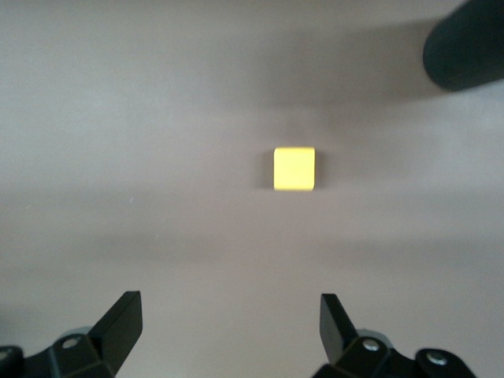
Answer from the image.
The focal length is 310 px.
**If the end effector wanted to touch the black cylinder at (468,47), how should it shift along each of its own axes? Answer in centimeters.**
right: 20.8 centimeters, up: 17.6 centimeters, forward: 13.1 centimeters

